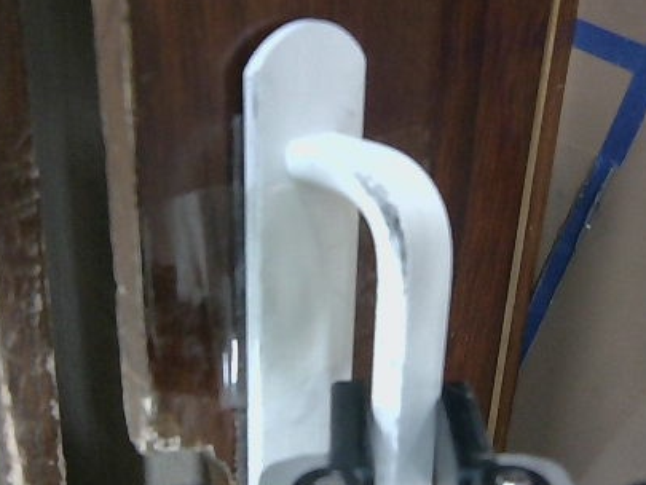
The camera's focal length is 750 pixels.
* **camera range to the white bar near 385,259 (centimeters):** 13
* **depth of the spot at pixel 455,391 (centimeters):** 14
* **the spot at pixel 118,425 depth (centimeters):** 18
